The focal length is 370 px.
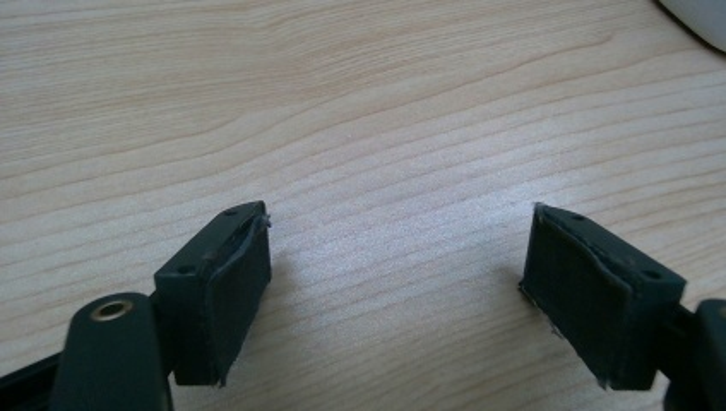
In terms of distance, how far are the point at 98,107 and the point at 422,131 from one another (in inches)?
4.61

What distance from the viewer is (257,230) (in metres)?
0.085

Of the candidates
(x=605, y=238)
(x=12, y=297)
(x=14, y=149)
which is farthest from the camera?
(x=14, y=149)

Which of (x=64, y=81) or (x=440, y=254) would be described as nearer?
(x=440, y=254)

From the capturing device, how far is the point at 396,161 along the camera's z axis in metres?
0.128

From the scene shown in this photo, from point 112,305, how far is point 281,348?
4.7 cm

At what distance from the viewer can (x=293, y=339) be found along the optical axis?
0.101 metres

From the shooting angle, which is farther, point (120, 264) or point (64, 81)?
point (64, 81)

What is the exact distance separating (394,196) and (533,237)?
0.047 metres

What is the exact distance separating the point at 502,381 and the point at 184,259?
85 mm

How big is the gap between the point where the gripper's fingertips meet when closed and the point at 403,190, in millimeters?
16

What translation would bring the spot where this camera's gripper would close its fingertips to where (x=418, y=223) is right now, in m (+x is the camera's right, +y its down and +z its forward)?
(0.008, -0.002, 0.005)

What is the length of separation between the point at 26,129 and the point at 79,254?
2.22 inches

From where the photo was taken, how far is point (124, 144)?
0.412ft

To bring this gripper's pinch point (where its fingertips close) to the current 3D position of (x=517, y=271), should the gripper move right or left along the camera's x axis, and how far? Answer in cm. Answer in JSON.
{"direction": "right", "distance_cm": 3.8}

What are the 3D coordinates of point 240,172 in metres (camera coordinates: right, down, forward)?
(-0.040, -0.011, 0.123)

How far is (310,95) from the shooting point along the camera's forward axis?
0.140 metres

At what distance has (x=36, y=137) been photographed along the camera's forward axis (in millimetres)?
125

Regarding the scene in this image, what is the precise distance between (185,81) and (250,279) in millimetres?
96

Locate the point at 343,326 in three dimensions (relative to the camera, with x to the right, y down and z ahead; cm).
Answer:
(-0.6, 3.3, 10.3)

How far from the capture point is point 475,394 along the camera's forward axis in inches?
3.82

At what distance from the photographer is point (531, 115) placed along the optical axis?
14.1 centimetres

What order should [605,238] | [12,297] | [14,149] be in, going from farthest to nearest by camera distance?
[14,149], [12,297], [605,238]

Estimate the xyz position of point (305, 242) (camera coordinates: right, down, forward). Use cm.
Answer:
(-1.8, 1.1, 11.4)

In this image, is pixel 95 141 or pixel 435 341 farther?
pixel 95 141

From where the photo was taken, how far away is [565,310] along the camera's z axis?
0.253 ft

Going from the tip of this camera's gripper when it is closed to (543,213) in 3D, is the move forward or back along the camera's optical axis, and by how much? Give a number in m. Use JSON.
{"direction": "back", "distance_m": 0.028}
